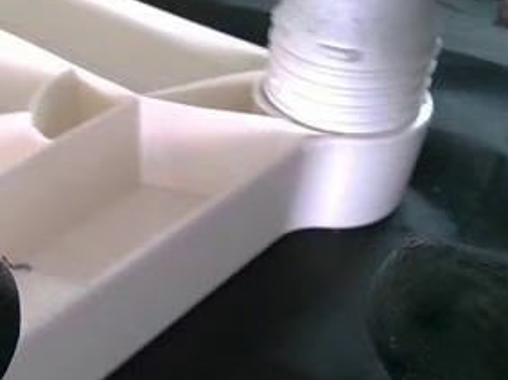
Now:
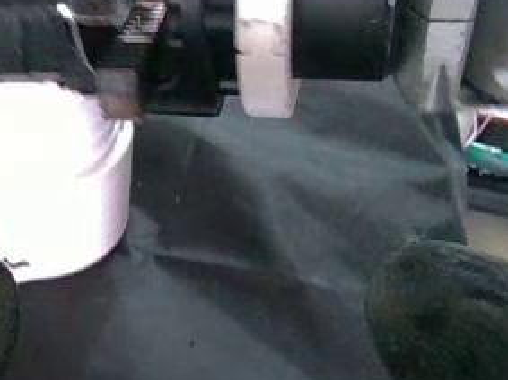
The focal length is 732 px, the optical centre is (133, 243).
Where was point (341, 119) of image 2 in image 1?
out of view
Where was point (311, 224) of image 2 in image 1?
out of view
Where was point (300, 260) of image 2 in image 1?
out of view
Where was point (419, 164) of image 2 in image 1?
out of view
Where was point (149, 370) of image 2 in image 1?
hidden
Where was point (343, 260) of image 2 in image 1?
out of view
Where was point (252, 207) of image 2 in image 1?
out of view
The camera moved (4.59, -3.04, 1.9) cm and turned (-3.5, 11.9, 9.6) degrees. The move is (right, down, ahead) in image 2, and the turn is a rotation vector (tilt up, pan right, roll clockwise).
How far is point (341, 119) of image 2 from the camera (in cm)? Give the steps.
Match in image 1: out of view, so can't triangulate
Depth ≈ 29.5 cm
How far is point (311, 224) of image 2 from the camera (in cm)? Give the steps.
Match in image 1: out of view, so can't triangulate
Depth ≈ 25.3 cm
